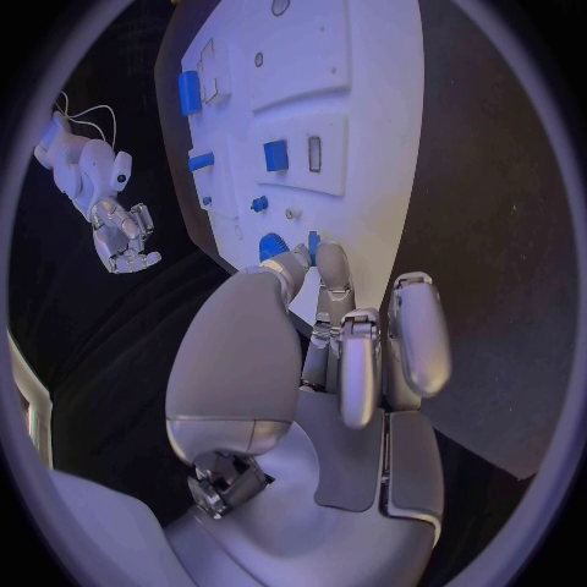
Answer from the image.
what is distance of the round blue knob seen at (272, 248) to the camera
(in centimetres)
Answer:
24.7 cm
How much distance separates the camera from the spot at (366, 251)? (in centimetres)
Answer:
16.3 cm
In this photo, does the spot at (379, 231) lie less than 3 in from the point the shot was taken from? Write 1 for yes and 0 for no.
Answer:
0
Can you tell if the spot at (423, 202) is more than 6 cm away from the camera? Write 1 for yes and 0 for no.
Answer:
1
